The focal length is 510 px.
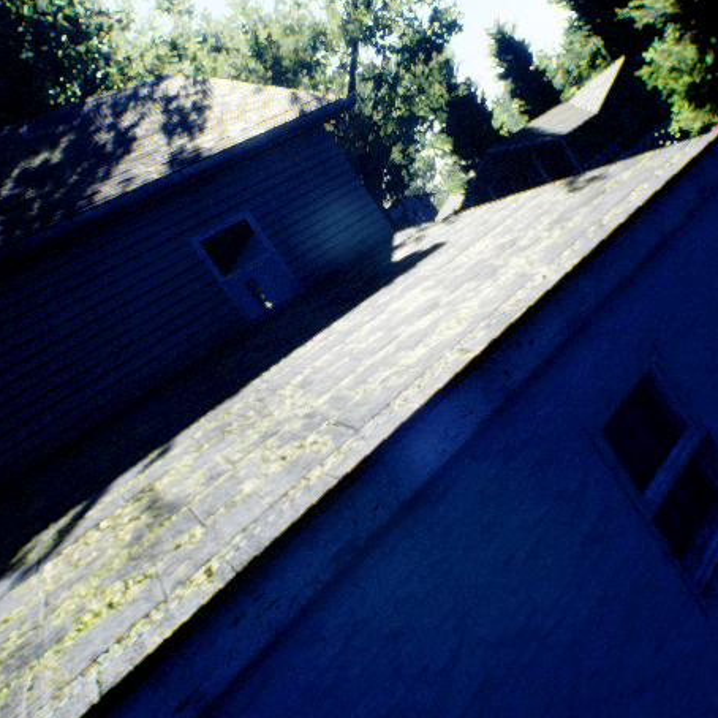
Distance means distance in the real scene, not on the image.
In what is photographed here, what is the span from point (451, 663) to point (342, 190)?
7353 millimetres

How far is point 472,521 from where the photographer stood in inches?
114

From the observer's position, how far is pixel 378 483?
2.63m

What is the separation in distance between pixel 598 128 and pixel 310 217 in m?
34.1

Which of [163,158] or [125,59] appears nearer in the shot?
[163,158]

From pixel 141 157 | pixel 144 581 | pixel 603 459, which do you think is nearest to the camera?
pixel 144 581

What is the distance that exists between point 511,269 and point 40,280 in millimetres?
5970

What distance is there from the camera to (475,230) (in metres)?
5.76

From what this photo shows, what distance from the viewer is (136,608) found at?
7.86 ft

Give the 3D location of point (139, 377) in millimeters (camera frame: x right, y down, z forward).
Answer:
(-2923, 210, 6936)

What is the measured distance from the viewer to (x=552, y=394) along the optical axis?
10.7 feet

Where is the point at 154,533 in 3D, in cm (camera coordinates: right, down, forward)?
(-114, 96, 299)

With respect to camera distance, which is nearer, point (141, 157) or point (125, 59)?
point (141, 157)

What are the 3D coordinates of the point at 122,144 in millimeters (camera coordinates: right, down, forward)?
(-4106, -3755, 8640)

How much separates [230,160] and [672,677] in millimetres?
7544

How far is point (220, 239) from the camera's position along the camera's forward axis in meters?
11.5

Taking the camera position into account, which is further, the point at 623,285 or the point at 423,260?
the point at 423,260

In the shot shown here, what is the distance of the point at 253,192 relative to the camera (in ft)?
25.8

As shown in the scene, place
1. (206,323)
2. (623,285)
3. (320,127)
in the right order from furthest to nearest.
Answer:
(320,127) > (206,323) > (623,285)

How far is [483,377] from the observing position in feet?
9.78

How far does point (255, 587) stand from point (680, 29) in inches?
975

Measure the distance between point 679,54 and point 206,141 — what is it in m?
19.9

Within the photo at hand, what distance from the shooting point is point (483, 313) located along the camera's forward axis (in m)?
3.34
